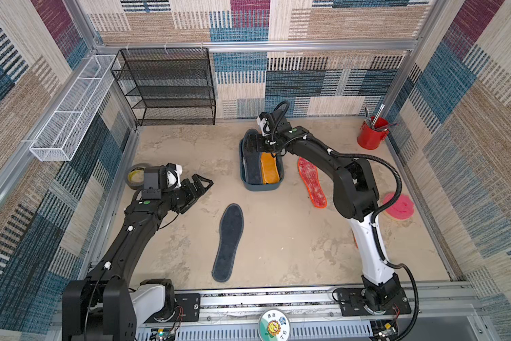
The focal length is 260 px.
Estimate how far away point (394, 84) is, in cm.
108.3
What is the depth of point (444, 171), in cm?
87.7
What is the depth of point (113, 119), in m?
1.10
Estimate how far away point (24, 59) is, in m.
0.66
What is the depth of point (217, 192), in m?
1.02
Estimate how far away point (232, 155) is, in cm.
110.6
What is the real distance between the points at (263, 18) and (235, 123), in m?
0.50
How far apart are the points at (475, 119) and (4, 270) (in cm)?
128.4
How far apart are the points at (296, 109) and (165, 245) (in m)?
0.82
